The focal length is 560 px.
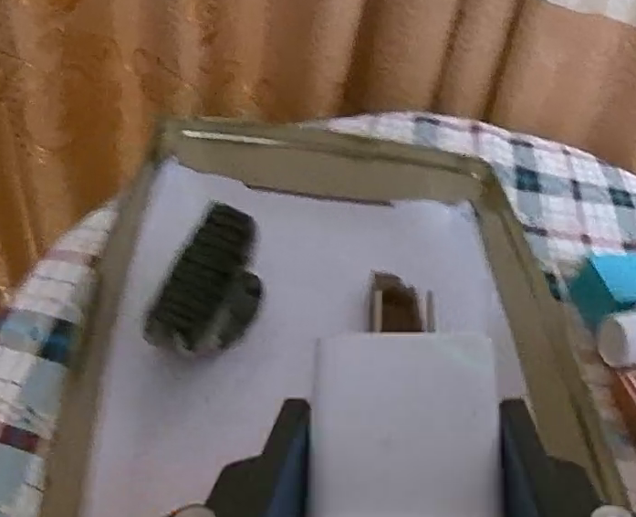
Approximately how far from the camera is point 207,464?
0.677ft

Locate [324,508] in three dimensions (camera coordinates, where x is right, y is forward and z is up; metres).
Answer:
(0.000, 0.099, -0.047)

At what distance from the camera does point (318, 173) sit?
0.34 meters

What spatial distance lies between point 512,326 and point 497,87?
27.7 cm

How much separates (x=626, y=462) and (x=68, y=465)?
247 mm

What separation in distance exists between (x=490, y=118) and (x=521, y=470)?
0.45 metres

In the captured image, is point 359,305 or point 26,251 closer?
point 359,305

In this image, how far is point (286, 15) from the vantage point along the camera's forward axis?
1.643 ft

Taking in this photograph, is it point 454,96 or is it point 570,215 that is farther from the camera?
point 454,96

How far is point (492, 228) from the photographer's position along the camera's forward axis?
0.31 m

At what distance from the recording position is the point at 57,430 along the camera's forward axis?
0.15 meters

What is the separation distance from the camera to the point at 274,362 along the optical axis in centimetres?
24.8

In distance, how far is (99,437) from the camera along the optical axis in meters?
0.20

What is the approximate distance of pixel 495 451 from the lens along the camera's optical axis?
100mm

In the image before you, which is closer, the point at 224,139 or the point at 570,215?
the point at 224,139

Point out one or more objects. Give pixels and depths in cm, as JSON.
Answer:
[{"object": "tray", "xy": [538, 327], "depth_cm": 24.6}, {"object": "white box", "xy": [403, 455], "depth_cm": 10.2}]

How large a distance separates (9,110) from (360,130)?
414mm

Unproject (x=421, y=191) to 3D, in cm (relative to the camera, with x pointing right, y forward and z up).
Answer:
(6.3, 34.1, 4.2)
